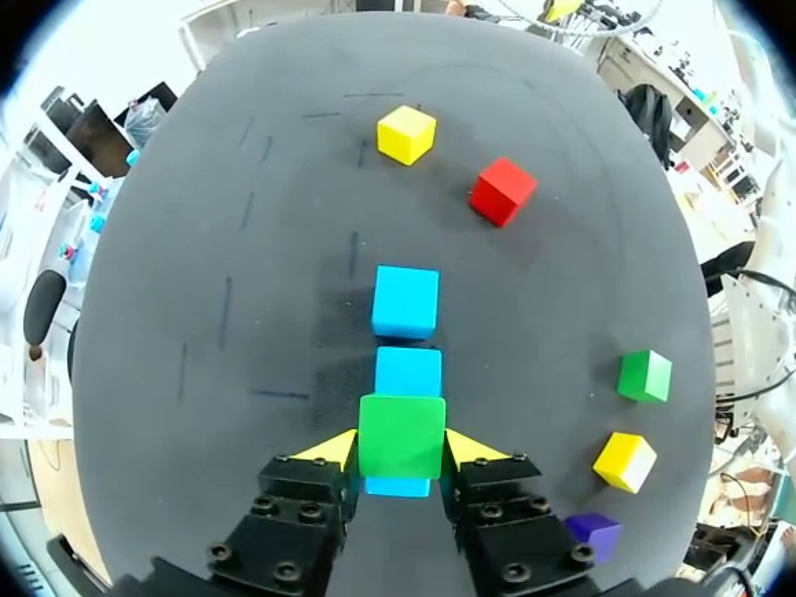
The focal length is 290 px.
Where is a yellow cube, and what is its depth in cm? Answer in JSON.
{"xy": [406, 131], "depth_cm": 16.5}
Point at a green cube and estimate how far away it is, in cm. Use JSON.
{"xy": [400, 427], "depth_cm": 9.4}
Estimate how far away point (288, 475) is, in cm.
7.0
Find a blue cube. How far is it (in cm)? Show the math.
Location: (406, 290)
Opposite edges: (402, 337), (409, 268)
Span in the image = sqrt((409 - 402)**2 + (337 - 268)**2) = 69 px
True span ~ 3.4 cm
Depth = focal length * true span / span in the image = 290 * 3.4 / 69 = 14.3 cm
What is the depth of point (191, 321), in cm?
16.2
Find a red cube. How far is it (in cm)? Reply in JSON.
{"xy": [503, 186], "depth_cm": 15.7}
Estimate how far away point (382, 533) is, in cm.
13.9
